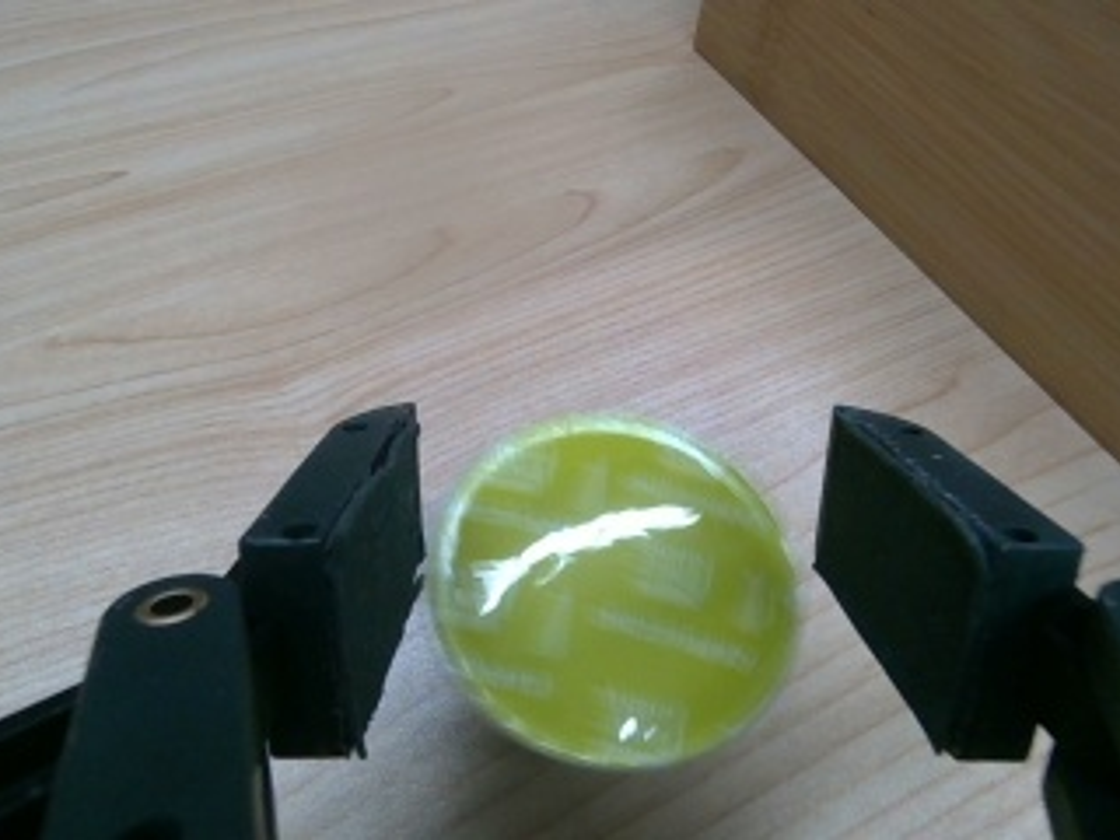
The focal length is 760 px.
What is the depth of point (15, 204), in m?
0.20
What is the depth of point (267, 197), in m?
0.21
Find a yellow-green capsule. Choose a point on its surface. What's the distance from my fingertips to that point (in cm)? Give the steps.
Where the fingertips would meet: pixel (614, 471), depth ≈ 11.4 cm
Yellow-green capsule: pixel (607, 582), depth ≈ 8.7 cm
Ahead = object depth - fingertip depth = 8.7 - 11.4 = -2.7 cm
Right of the fingertips ≈ -0.3 cm
Down from the fingertips ≈ 1.1 cm
Distance = √(ahead² + right² + down²) = √((-2.7)² + (-0.3)² + 1.1²) = 2.9 cm
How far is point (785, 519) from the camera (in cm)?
15.7
